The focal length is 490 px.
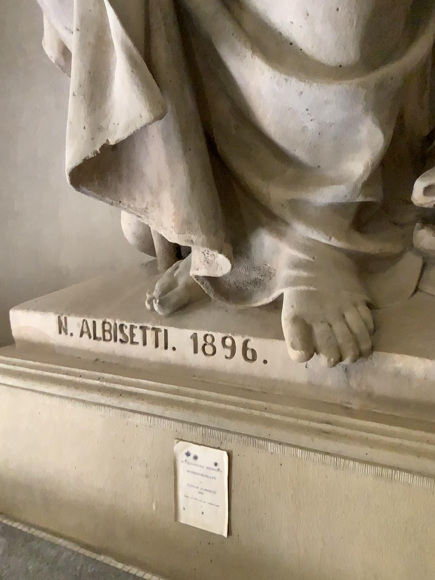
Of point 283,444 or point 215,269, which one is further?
point 215,269

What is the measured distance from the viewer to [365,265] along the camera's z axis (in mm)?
1188

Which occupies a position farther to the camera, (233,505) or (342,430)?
(233,505)

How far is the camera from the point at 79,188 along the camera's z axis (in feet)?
3.66

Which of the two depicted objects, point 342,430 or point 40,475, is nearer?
point 342,430

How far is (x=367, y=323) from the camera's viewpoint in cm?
105

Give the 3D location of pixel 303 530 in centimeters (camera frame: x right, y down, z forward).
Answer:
(18, 52, 104)

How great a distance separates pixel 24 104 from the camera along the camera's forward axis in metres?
2.18

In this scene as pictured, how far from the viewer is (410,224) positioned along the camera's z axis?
1189 mm

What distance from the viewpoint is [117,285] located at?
4.83 ft

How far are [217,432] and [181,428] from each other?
10 centimetres

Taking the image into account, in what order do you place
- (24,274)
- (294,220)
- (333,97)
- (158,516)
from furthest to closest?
(24,274) > (158,516) > (294,220) > (333,97)

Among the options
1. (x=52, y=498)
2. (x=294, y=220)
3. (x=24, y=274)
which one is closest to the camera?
(x=294, y=220)

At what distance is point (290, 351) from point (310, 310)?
0.10 meters

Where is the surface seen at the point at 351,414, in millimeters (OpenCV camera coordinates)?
(278, 264, 1015)

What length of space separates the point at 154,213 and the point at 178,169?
142mm

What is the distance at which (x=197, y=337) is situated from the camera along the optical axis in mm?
1201

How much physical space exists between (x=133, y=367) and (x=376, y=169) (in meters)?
0.77

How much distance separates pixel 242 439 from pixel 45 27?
3.76 feet

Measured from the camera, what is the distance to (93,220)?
2.29 m

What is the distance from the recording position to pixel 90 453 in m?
1.29

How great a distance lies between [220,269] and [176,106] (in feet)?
1.19

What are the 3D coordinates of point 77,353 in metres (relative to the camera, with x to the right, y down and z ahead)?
(-0.41, 0.19, 1.39)
